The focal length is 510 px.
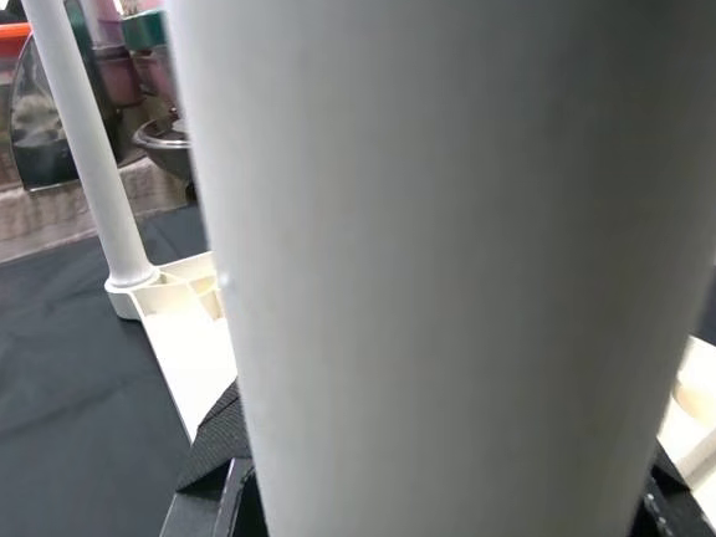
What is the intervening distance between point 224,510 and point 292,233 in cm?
3.8

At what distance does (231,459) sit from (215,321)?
390mm

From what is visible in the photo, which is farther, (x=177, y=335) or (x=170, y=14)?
(x=177, y=335)

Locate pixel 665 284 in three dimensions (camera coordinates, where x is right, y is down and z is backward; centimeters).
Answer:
(3.0, 0.1, -4.9)

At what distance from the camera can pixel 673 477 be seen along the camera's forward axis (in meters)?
0.067

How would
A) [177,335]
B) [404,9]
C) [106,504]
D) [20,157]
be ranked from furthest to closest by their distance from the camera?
[20,157] > [177,335] > [106,504] > [404,9]

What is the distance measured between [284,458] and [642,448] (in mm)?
43

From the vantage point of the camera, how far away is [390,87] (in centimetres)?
4.3

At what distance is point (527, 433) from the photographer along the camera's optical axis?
0.054m

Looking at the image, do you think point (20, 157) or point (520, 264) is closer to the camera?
point (520, 264)

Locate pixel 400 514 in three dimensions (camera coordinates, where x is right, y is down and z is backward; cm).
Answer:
(0.5, 2.9, -6.0)

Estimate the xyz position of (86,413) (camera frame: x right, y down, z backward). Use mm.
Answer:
(-217, 115, -401)

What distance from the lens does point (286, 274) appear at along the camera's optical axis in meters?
0.051

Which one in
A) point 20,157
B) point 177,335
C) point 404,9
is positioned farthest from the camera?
point 20,157

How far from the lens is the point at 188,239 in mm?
638

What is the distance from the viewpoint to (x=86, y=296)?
552 millimetres

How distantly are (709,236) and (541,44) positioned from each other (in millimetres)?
27

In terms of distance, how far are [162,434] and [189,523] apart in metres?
0.349

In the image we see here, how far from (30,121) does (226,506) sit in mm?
1054

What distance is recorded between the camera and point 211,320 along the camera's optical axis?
0.448 metres

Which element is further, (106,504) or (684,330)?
(106,504)

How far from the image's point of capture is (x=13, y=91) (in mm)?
870

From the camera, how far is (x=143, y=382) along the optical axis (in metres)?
0.429
